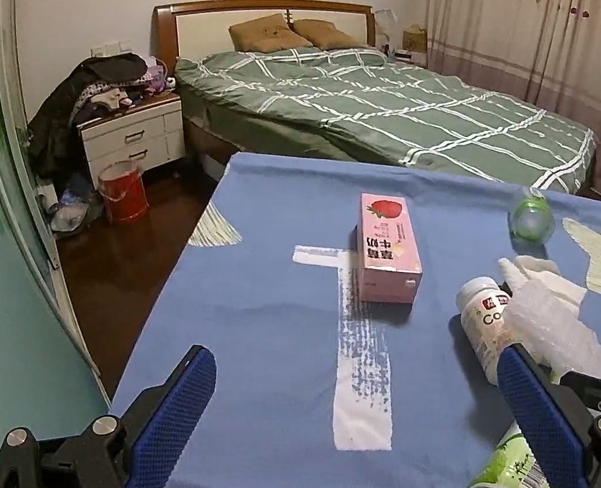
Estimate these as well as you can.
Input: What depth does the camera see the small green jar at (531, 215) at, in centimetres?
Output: 36 centimetres
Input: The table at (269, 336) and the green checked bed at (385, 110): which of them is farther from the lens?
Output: The green checked bed
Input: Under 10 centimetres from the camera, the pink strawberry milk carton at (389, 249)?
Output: No
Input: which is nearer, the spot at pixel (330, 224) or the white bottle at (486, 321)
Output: The white bottle at (486, 321)
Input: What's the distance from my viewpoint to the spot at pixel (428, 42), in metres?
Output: 2.96 metres
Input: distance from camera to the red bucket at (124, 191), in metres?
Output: 1.58 metres
